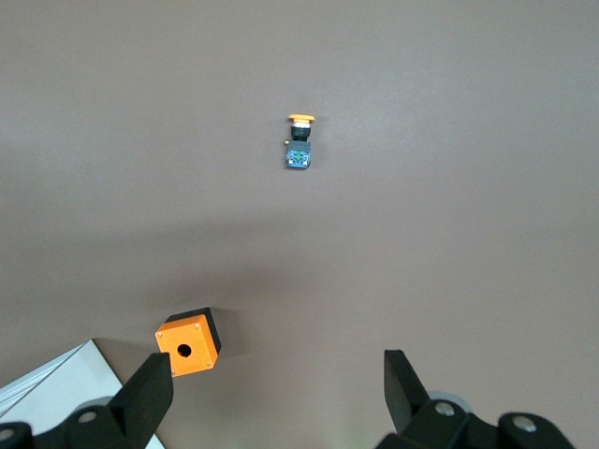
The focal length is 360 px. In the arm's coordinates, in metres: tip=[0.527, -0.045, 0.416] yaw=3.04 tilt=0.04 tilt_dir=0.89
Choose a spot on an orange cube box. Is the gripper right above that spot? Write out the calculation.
Orange cube box: at (188, 336)
Where the gripper would land: (298, 223)
Gap right in the image ≈ -0.168 m
Gap up in the image ≈ -0.162 m
Image right, in the arm's axes = (cos(yaw), sin(yaw)) = (cos(3.04), sin(3.04)) = (-0.995, 0.101)
Image up, in the arm's axes = (-sin(yaw), cos(yaw)) = (-0.101, -0.995)
Move = gap right · image right + gap up · image up = -0.168 · (-0.995, 0.101) + (-0.162) · (-0.101, -0.995) = (0.184, 0.144) m
Target = tip + move = (0.527, -0.045) + (0.184, 0.144) = (0.711, 0.099) m
Length of the move = √(0.184² + 0.144²) = 0.234 m
Lined up (within 0.02 m)? 0.234 ≥ 0.02, so no
